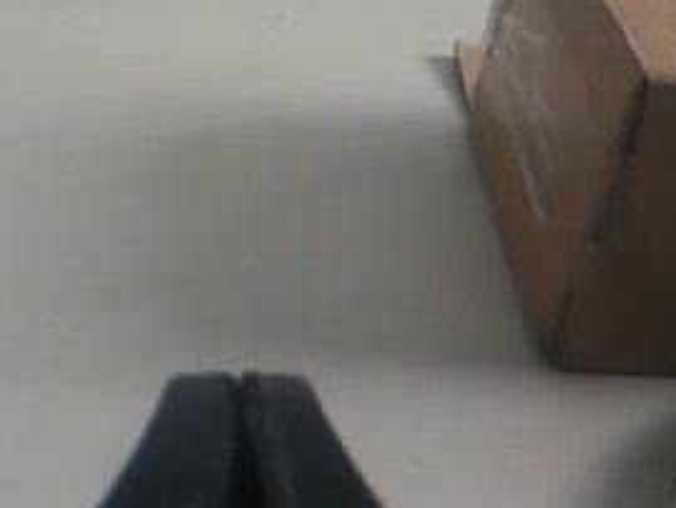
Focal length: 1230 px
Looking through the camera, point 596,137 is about 0.35m away.
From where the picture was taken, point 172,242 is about 0.41m away.
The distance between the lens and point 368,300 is 0.40m.
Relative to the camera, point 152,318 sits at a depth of 0.39m.
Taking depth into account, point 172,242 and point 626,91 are 0.16m apart.
